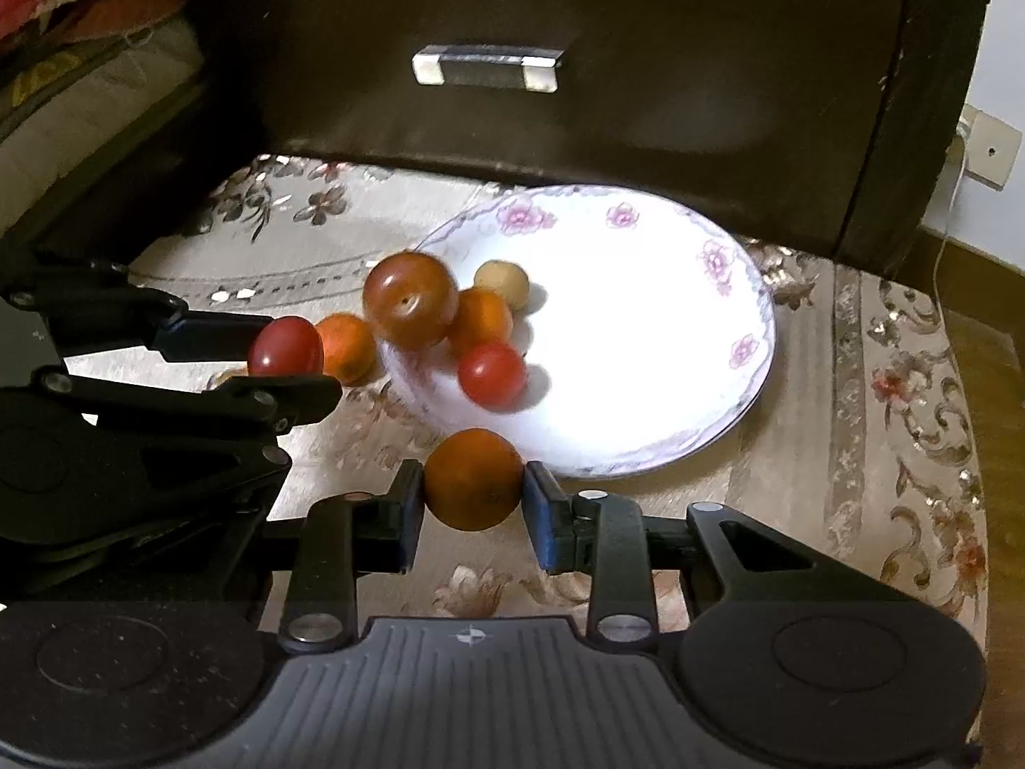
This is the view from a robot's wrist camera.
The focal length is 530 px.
[request] which one is more distant the small red tomato located at (491, 375) or the orange fruit located at (472, 479)
Answer in a sentence.
[reply] Of the small red tomato located at (491, 375) and the orange fruit located at (472, 479), the more distant from the viewpoint is the small red tomato.
[request] Tell me how wide the small red tomato located at (491, 375) is. Measure in m. Answer in a sentence.
[reply] The breadth of the small red tomato located at (491, 375) is about 0.029 m.
[request] How wide does the hand have to open to take the large brownish-red tomato located at (409, 299)? Measure in m. Answer in a sentence.
[reply] Edge to edge, the large brownish-red tomato located at (409, 299) spans 0.040 m.
[request] If I'm looking through this camera, how far away is the small pale fruit located at (501, 284)? Measure in m. Answer in a sentence.
[reply] From the lens, the small pale fruit located at (501, 284) is about 0.250 m away.
[request] I want the one farther from the camera, the large brownish-red tomato located at (409, 299) or the white floral plate located at (670, 270). Answer in a sentence.
[reply] Comparing the white floral plate located at (670, 270) and the large brownish-red tomato located at (409, 299), the more distant object is the white floral plate.
